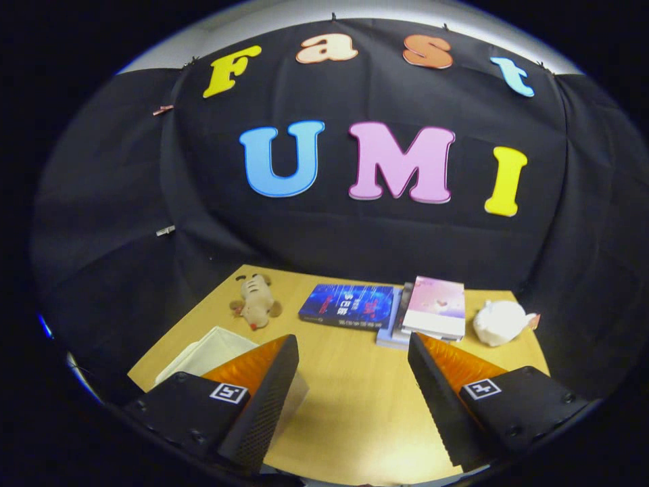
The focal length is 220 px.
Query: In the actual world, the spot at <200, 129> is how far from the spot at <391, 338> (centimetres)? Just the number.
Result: 122.0
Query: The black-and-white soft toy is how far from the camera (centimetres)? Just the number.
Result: Black-and-white soft toy not visible
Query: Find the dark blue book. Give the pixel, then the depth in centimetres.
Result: <347, 306>, 61.9 centimetres
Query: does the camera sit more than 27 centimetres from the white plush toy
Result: Yes
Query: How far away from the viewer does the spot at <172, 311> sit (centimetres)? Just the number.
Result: 89.2
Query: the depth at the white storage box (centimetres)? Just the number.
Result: 37.8
